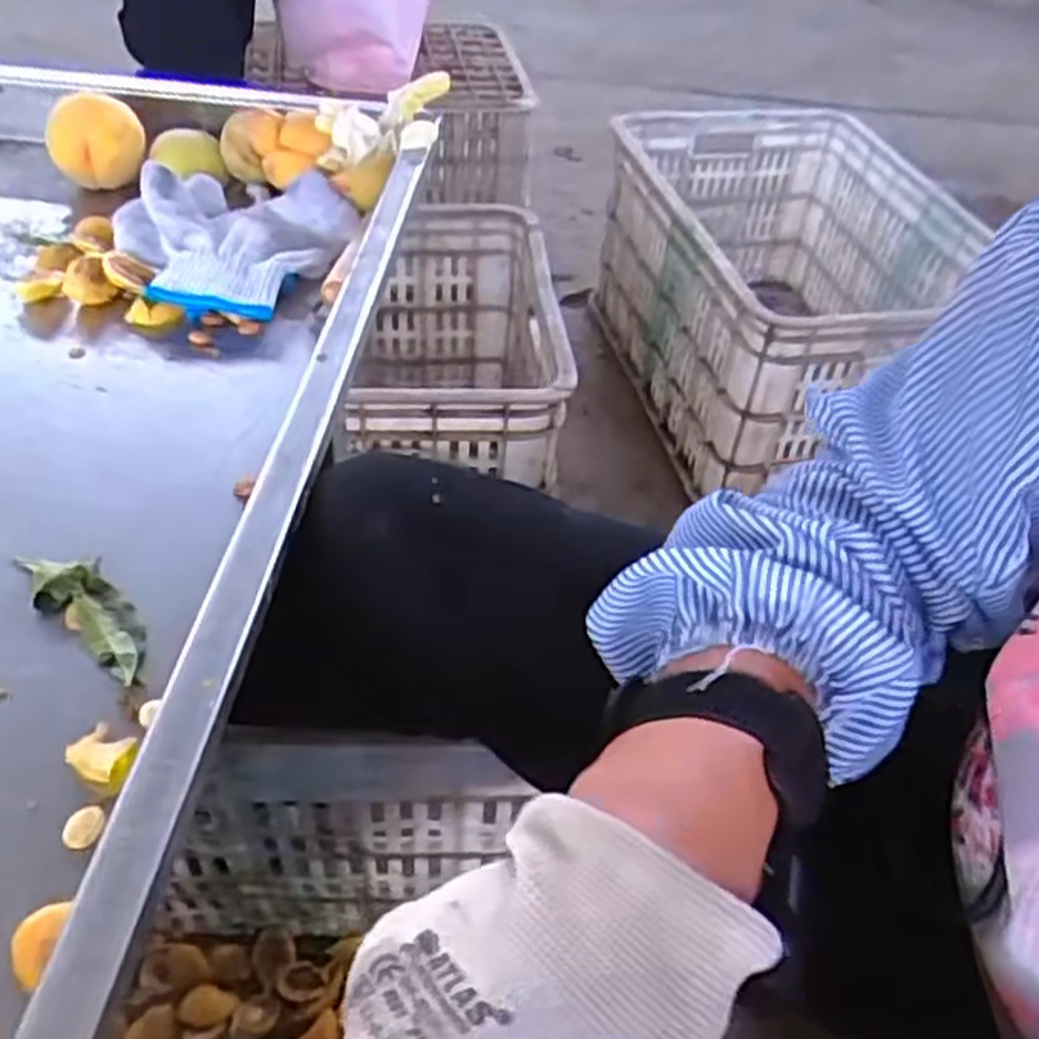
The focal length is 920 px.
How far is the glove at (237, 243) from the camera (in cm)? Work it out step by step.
Edge pixels: (113, 218), (357, 233)
Physical size ≈ 17.1 cm
Size in pixels = √((357 − 113)² + (233 − 218)²) = 244 px
Distance = focal length × physical size / size in pixels = 920 × 17.1 / 244 = 64.5 cm
